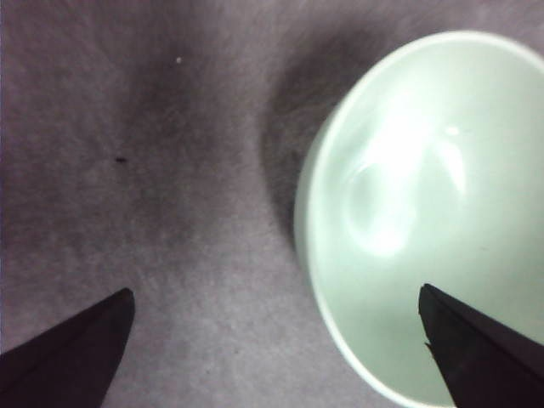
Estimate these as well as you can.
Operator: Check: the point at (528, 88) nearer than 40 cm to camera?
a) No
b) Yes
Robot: b
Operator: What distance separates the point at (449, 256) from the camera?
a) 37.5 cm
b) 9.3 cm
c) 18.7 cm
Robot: c
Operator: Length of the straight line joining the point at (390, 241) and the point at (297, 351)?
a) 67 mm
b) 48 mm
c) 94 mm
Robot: a
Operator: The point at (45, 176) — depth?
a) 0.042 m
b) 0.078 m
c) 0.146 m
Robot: c
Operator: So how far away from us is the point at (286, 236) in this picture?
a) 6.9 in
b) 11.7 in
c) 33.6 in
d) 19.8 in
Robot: a
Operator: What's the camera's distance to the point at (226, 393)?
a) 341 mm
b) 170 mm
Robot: b
